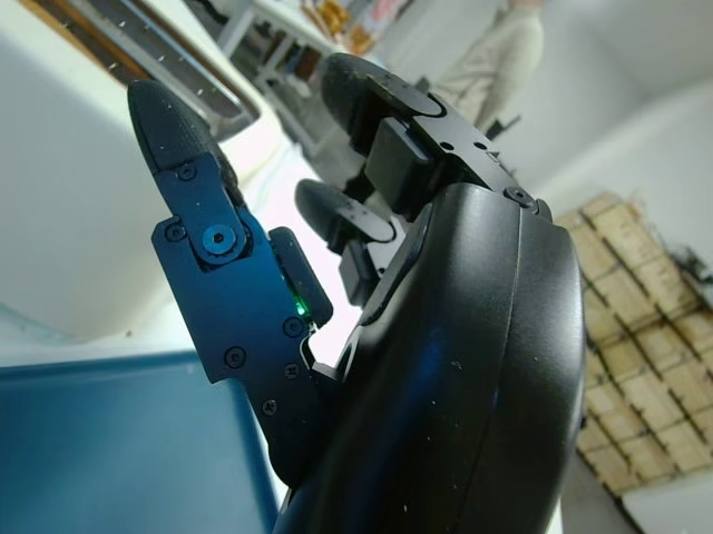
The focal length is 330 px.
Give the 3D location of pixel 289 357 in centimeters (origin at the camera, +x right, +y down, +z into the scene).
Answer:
(-1.2, 2.0, 6.9)

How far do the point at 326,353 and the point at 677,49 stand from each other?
4067 mm

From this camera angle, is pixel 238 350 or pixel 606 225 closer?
pixel 238 350

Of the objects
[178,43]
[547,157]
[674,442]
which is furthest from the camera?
[547,157]

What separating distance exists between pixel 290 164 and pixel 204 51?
1.105 feet

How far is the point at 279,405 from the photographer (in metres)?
0.067

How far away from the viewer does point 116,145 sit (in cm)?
12.9

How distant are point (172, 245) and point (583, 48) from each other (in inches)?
170.76

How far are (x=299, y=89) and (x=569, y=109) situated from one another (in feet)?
8.726

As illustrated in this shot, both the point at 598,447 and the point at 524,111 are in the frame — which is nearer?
the point at 598,447

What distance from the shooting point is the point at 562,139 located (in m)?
3.336

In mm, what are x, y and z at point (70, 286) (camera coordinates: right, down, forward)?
(-145, 13, 176)

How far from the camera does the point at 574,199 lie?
3156 mm

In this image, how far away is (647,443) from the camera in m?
2.605

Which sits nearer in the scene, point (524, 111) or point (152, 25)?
point (152, 25)

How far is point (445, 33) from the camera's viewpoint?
324.5 cm

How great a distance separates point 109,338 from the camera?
23.1 centimetres

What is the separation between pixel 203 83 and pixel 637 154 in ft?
12.560

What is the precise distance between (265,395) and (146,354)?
0.205 metres

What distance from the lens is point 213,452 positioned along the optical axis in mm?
226

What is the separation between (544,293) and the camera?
63 mm

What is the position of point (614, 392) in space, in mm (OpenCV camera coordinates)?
(2225, 1083, 2726)

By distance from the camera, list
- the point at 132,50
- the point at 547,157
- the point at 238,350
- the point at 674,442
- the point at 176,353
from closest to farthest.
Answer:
the point at 238,350, the point at 132,50, the point at 176,353, the point at 674,442, the point at 547,157
